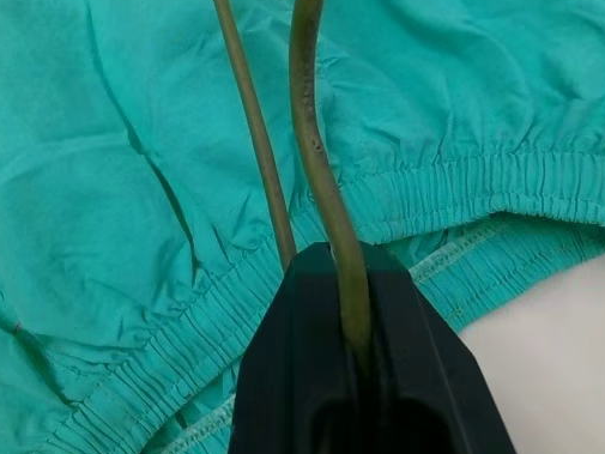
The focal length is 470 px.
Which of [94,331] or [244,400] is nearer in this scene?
[244,400]

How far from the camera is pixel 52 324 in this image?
142 millimetres

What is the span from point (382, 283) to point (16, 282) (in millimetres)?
121

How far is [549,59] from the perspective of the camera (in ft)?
0.564

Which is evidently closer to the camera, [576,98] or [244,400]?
[244,400]

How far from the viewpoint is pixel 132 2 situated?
16.0 cm

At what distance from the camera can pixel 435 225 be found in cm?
16.4

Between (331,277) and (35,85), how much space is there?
13.4 centimetres

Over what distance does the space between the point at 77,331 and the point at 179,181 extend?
57 mm

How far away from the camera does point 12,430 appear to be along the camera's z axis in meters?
0.134

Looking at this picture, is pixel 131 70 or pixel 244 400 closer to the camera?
pixel 244 400

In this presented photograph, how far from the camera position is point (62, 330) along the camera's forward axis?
5.62 inches

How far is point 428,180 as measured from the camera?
166mm

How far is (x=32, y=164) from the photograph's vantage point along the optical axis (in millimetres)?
145

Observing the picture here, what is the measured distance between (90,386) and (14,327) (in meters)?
0.030

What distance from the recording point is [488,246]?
0.172m

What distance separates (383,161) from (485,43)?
63mm

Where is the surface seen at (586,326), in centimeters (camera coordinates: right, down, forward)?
(10.3, 3.6, 17.4)

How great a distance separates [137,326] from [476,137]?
5.22 inches

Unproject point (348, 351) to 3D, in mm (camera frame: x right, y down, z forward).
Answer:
(6, 17, 65)

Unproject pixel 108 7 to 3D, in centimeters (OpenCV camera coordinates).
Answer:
(-6.9, -7.8, 16.3)
